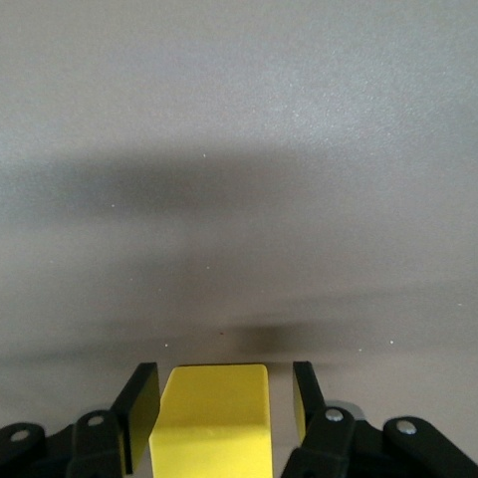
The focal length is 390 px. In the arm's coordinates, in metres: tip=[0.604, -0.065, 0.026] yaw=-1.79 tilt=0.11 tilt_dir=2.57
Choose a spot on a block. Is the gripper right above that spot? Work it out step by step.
Block: at (211, 418)
Going straight down, the gripper lands at: (230, 344)
Error right in the picture ≈ -0.006 m
Error up in the picture ≈ -0.012 m
Picture right, in the arm's axes = (cos(yaw), sin(yaw)) = (cos(-1.79), sin(-1.79)) = (-0.217, -0.976)
Picture up, in the arm's axes = (-sin(yaw), cos(yaw)) = (0.976, -0.217)
Move = error right · picture right + error up · picture up = -0.006 · (-0.217, -0.976) + (-0.012) · (0.976, -0.217) = (-0.010, 0.008) m
Goal = tip + move = (0.604, -0.065) + (-0.010, 0.008) = (0.594, -0.057) m
Length of the move = √((-0.010)² + 0.008²) = 0.013 m
Lined up (within 0.02 m)? 0.013 < 0.02, so yes
